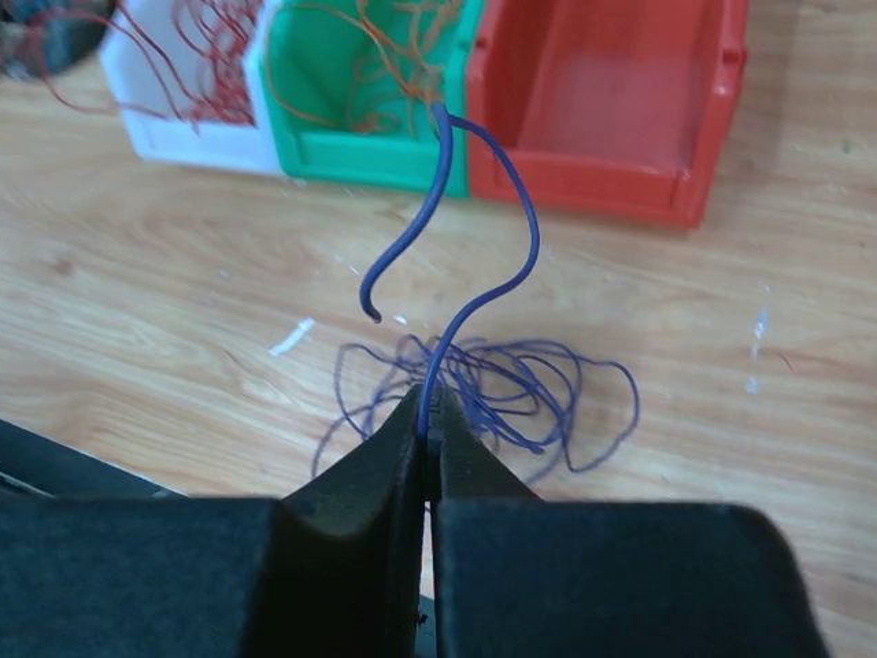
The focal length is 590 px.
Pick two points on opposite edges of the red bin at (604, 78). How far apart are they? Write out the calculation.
True span ≈ 12.0 cm
Edges: (467, 107), (731, 114)
Span in pixels = √((731 - 467)² + (114 - 107)²) = 264 px
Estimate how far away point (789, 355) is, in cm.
28.3
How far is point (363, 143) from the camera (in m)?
0.33
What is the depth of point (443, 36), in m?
0.39
